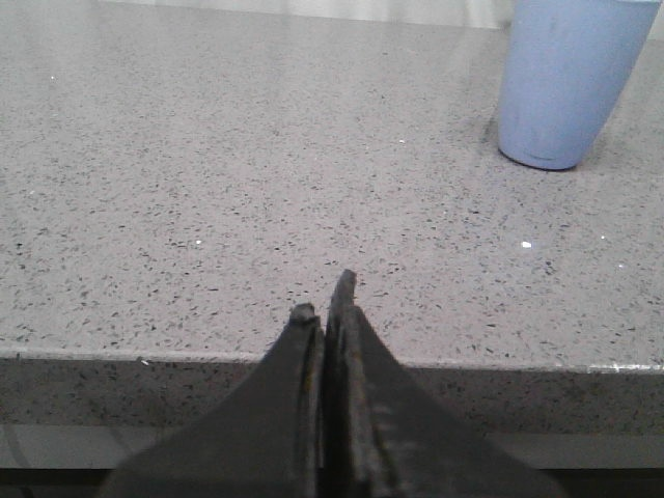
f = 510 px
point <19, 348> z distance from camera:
18 centimeters.
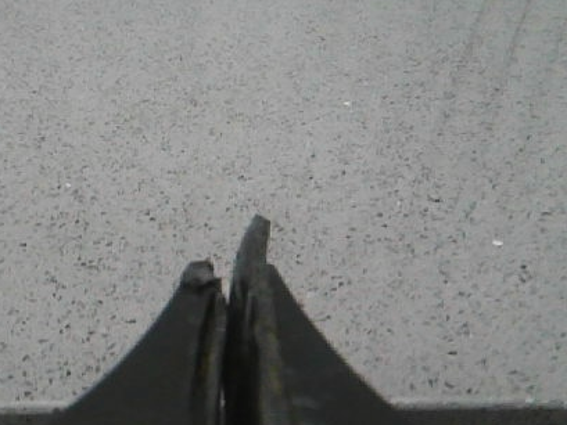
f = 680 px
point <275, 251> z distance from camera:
28 centimeters.
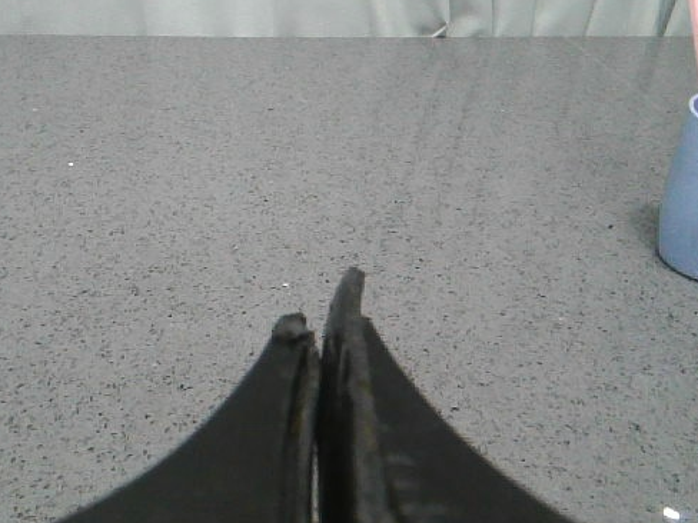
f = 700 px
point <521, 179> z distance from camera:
55 centimeters.
